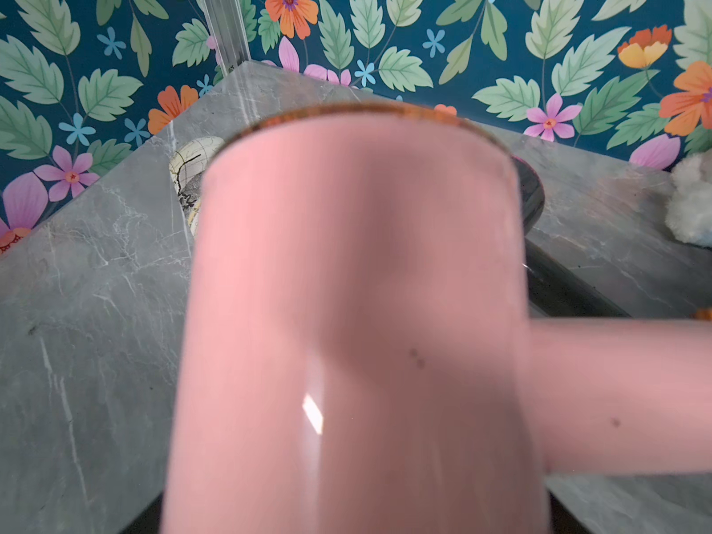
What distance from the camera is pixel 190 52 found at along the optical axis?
441 millimetres

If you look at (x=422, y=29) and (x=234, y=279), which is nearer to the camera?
(x=234, y=279)

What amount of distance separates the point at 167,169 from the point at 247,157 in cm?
33.4

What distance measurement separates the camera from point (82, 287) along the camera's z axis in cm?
25.0

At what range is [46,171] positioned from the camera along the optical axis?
342 millimetres

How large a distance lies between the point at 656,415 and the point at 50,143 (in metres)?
0.52

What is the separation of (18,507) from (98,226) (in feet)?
0.68

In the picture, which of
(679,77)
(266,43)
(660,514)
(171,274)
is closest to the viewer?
(660,514)

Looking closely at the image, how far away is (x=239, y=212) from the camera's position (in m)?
0.06

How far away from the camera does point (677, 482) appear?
0.18m

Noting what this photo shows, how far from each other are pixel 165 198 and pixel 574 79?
18.45 inches

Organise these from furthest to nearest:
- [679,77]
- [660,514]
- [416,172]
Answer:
[679,77] → [660,514] → [416,172]

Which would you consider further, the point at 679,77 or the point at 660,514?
the point at 679,77

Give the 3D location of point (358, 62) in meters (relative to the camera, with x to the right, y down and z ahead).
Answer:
(0.004, -0.275, 0.430)

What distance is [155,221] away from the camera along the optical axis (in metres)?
0.29

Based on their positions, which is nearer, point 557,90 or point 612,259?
point 612,259

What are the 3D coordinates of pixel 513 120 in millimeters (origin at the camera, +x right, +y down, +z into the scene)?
(209, -182, 392)

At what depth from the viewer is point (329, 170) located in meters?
0.06

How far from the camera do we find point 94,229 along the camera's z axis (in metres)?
0.28

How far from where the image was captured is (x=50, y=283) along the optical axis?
0.828 feet

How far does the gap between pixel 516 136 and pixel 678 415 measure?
0.39 m

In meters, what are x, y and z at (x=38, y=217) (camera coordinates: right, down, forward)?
(-0.364, -0.053, 0.348)

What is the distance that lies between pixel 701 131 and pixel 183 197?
1.788 ft
